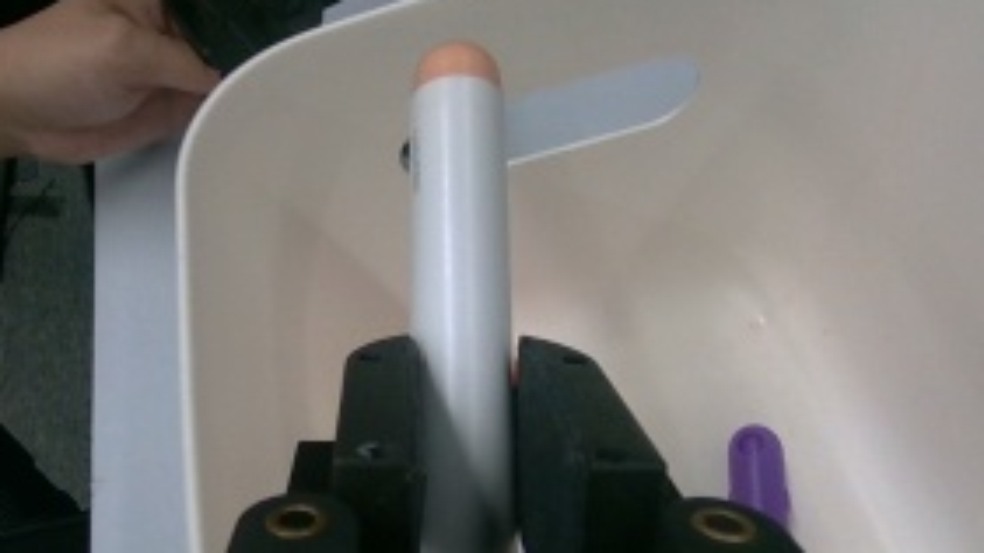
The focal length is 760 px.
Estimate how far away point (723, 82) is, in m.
0.20
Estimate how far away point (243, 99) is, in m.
0.17
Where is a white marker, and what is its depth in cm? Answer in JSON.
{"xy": [456, 292], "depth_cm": 11.0}
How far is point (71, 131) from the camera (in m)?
0.31
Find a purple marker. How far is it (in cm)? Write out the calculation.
Location: (754, 467)
Edge pixels: (730, 476), (786, 476)
Apparent size = 786 − 730 = 56 px
Real size ≈ 1.6 cm
Distance from the camera = focal length × real size / apparent size = 760 × 1.6 / 56 = 21.7 cm
